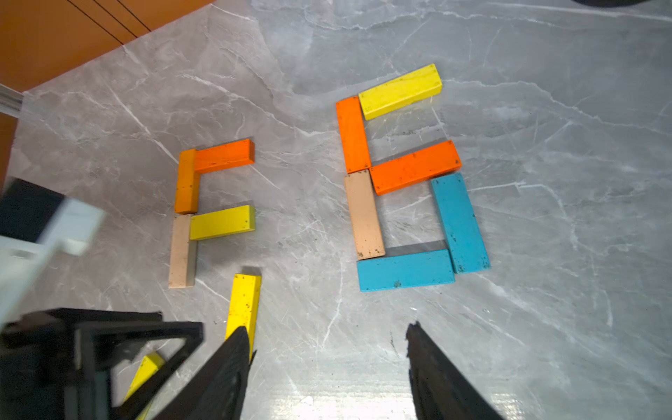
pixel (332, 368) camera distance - 24.9 centimeters
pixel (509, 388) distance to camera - 20.7 centimeters
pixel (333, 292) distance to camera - 26.5 centimeters
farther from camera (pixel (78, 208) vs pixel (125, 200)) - pixel (125, 200)
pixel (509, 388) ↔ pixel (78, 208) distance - 36.3 centimeters
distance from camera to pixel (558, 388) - 19.8 centimeters
